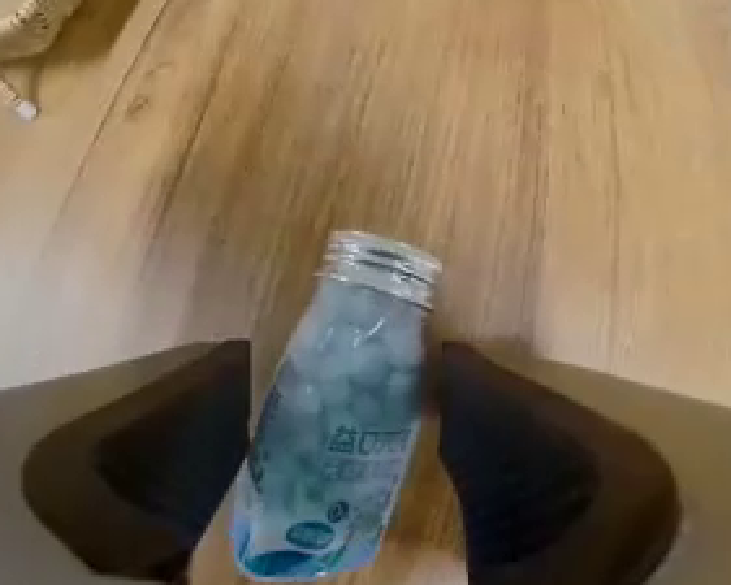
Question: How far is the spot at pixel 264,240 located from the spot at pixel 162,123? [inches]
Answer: 2.9

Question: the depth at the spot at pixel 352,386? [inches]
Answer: 3.8

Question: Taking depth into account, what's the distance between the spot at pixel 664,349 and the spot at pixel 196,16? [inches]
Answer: 9.2

